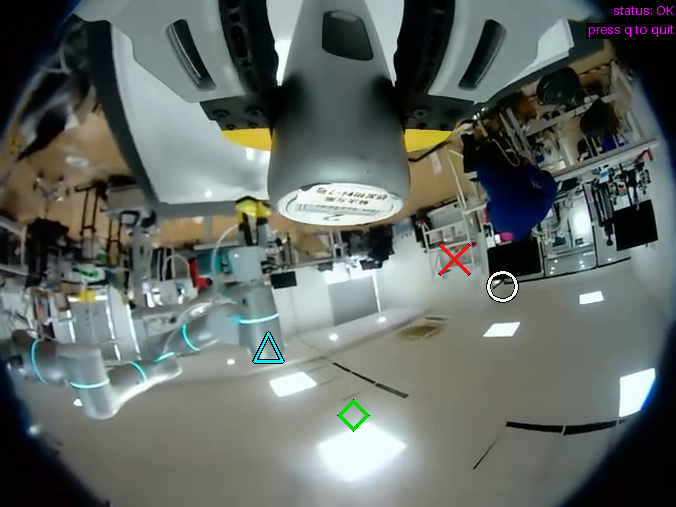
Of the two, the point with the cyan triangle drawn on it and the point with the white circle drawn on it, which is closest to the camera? That would be the point with the cyan triangle drawn on it.
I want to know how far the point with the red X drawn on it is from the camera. I'd estimate 4.63 m.
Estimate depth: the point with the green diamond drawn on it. The depth is 1.94 m.
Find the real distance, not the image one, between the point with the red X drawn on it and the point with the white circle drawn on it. The distance is about 1.67 m.
